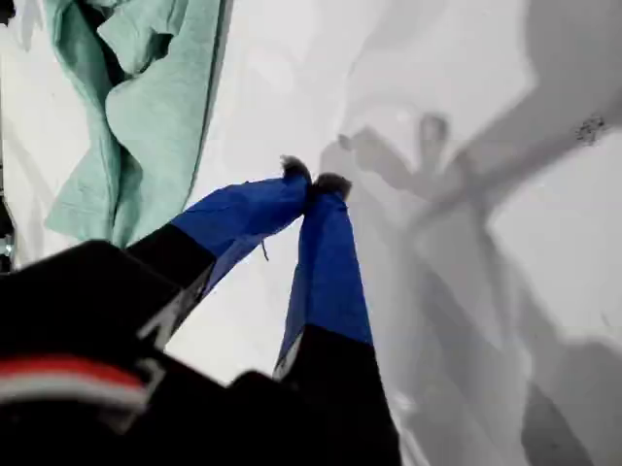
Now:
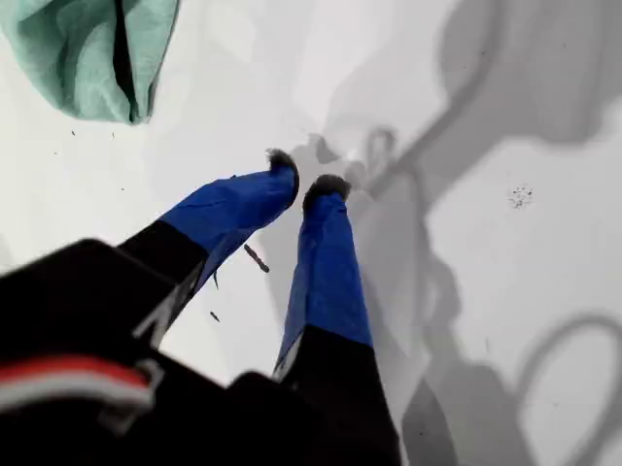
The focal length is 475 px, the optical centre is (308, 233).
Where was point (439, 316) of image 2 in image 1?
[530, 303]
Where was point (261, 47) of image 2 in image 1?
[289, 72]
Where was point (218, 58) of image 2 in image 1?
[255, 97]
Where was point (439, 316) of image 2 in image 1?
[530, 304]
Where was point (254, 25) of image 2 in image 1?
[279, 55]
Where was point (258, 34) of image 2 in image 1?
[284, 62]
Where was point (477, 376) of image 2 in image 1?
[597, 370]
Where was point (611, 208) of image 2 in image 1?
out of view
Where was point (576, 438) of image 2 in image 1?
out of view
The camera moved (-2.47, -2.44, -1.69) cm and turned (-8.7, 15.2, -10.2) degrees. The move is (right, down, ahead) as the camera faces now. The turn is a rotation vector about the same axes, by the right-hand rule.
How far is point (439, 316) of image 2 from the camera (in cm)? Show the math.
In image 1: (530, 303)
Lens distortion: small
Without the rotation = (530, 303) rotated by (8.7, -15.2, 10.2) degrees = (381, 252)
Disparity in y = 252 - 316 = -64 px
Pixels from centre = 252 - 233 = 19 px
Depth = (focal length × move down - pixels from centre × move ahead) / disparity = (475 × (-2.44) - 19 × (-1.69)) / (-64) = (-1159 - (-32.11)) / (-64) = -1126.89 / (-64) = 17.6 cm
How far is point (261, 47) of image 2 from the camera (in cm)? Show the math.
In image 1: (289, 72)
Lens distortion: small
Without the rotation = (289, 72) rotated by (8.7, -15.2, 10.2) degrees = (193, -35)
Disparity in y = -35 - 47 = -82 px
Pixels from centre = -35 - 233 = -268 px
Depth = (focal length × move down - pixels from centre × move ahead) / disparity = (475 × (-2.44) - (-268) × (-1.69)) / (-82) = (-1159 - 452.92) / (-82) = -1611.92 / (-82) = 19.7 cm
